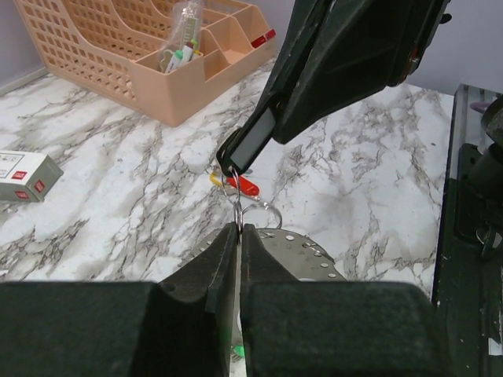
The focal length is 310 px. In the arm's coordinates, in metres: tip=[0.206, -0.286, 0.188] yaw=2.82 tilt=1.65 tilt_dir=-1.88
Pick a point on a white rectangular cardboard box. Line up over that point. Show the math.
White rectangular cardboard box: at (28, 174)
Spot straight below the gripper: (238, 349)
Gap right in the picture ≈ -0.251 m
Gap up in the picture ≈ 0.171 m
Picture right, in the arm's axes = (cos(yaw), sin(yaw)) = (cos(2.82), sin(2.82)) = (-0.949, 0.316)
Picture up, in the arm's axes = (-sin(yaw), cos(yaw)) = (-0.316, -0.949)
Move = gap right · picture right + gap up · picture up = -0.251 · (-0.949, 0.316) + 0.171 · (-0.316, -0.949) = (0.184, -0.242) m
New position = tip + move = (0.206, -0.286) + (0.184, -0.242) = (0.390, -0.528) m
Length of the move = √(0.184² + (-0.242)²) = 0.304 m
Lined up before moving (within 0.02 m)? 0.304 ≥ 0.02, so no
